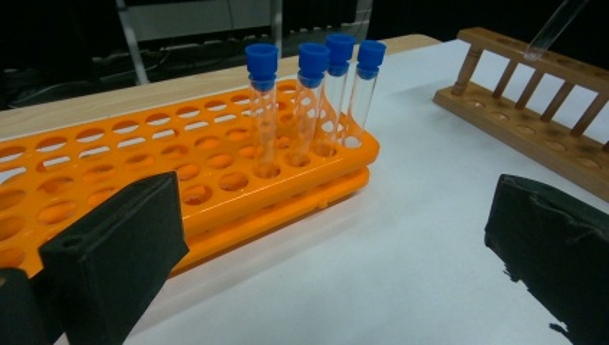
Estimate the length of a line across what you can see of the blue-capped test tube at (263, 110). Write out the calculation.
Actual span ≈ 1.3 cm
Endpoints: (250, 110), (275, 110)
Span in pixels = 275 − 250 = 25 px
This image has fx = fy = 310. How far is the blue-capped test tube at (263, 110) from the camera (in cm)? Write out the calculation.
Depth = focal length × actual span / span in pixels = 310 × 1.3 / 25 = 16.1 cm
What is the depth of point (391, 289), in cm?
19.5
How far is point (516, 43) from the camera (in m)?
0.31
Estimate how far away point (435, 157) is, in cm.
30.1
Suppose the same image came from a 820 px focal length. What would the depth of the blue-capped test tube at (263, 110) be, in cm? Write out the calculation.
Depth = focal length × actual span / span in pixels = 820 × 1.3 / 25 = 42.6 cm
